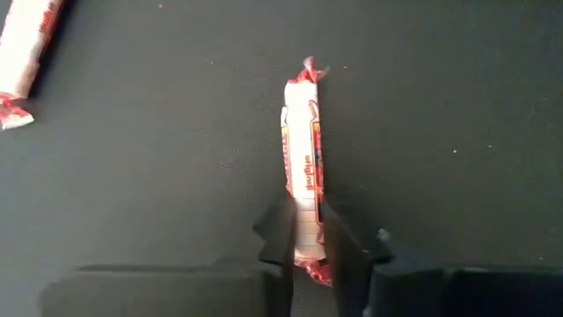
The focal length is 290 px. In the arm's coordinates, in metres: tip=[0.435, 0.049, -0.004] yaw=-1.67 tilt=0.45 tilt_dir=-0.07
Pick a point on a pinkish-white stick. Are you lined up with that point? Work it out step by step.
Pinkish-white stick: at (303, 180)
Spot straight below the gripper: (309, 211)
Error right in the picture ≈ -0.003 m
Error up in the picture ≈ 0.011 m
Picture right, in the arm's axes = (cos(yaw), sin(yaw)) = (cos(-1.67), sin(-1.67)) = (-0.099, -0.995)
Picture up, in the arm's axes = (-sin(yaw), cos(yaw)) = (0.995, -0.099)
Move = error right × picture right + error up × picture up = -0.003 × (-0.099, -0.995) + 0.011 × (0.995, -0.099) = (0.011, 0.002) m
Goal = tip + move = (0.435, 0.049) + (0.011, 0.002) = (0.446, 0.051) m
Distance to move = √(0.011² + 0.002²) = 0.011 m
Lined up (within 0.02 m)? 0.011 < 0.02, so yes
